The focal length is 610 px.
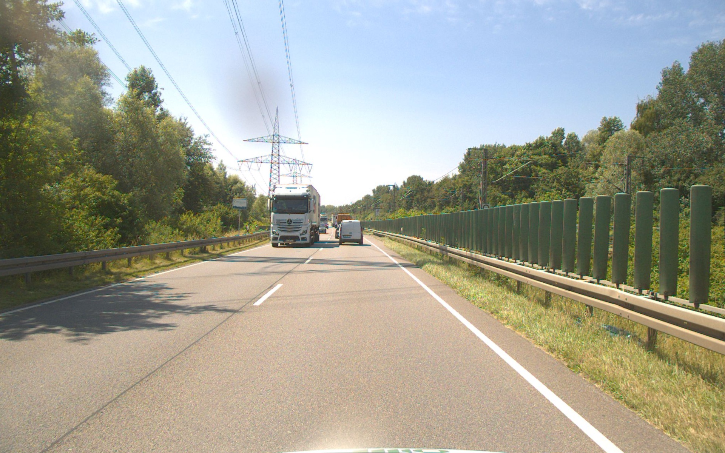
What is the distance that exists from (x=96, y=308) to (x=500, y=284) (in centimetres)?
880

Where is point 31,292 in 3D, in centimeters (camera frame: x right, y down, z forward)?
(-693, 137, 1255)

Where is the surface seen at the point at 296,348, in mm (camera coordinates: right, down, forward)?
(-879, 1472, 7480)

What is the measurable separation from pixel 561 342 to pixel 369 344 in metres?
2.42

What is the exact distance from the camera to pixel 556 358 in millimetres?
7134

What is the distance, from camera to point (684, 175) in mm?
65385

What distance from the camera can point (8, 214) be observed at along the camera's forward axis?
646 inches

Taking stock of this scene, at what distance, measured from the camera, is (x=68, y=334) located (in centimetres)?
822

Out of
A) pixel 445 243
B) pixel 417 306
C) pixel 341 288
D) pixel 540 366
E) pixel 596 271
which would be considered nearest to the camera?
pixel 540 366

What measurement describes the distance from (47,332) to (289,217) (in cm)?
3146

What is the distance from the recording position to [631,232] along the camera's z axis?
840 centimetres

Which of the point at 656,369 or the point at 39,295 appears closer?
the point at 656,369

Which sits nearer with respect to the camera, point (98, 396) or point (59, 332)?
point (98, 396)

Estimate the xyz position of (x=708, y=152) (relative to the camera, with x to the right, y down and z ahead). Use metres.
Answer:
(37.20, -7.37, 66.73)

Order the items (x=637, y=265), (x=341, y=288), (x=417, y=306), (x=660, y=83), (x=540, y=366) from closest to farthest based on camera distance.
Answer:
(x=540, y=366) < (x=637, y=265) < (x=417, y=306) < (x=341, y=288) < (x=660, y=83)

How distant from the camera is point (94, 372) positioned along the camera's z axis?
6.19 m

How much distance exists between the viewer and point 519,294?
12755mm

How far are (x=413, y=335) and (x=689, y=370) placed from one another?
352 cm

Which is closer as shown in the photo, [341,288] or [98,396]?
[98,396]

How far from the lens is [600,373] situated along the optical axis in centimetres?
632

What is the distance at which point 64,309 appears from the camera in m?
10.7

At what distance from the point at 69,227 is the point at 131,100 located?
2559cm

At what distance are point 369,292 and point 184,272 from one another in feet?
24.8
